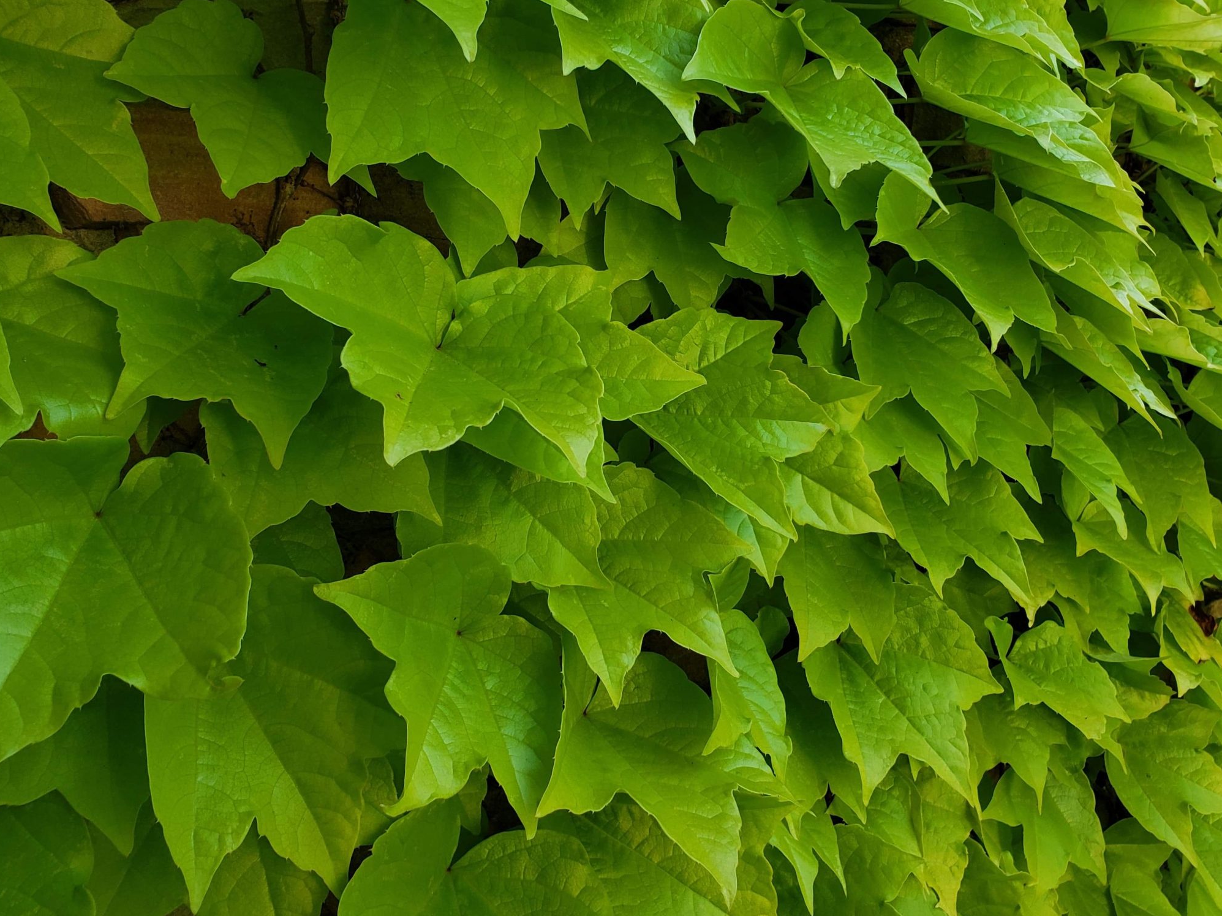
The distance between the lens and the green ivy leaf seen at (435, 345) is 43.2 cm.
